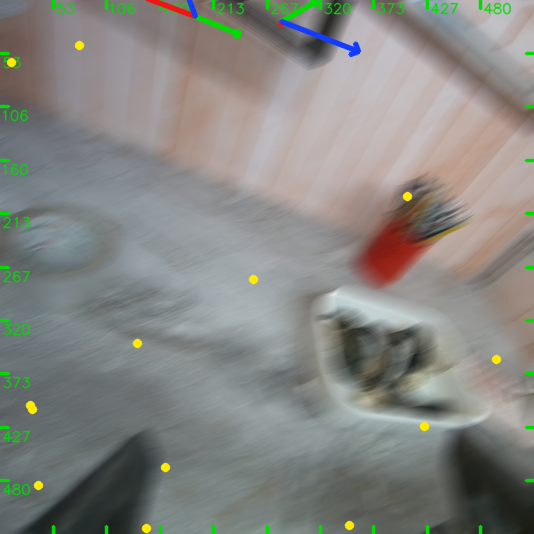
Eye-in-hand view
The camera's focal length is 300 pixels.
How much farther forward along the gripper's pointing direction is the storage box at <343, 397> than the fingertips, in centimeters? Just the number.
16.4
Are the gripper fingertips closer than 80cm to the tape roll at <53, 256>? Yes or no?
Yes
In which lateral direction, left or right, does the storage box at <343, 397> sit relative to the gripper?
right
